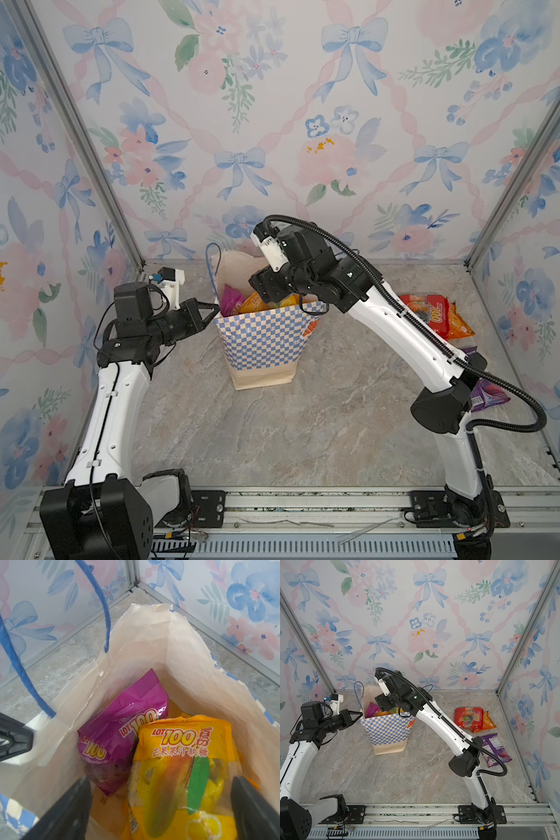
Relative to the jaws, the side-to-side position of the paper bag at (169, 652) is 0.5 centimeters to the right.
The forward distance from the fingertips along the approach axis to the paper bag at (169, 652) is 21.1 centimeters.
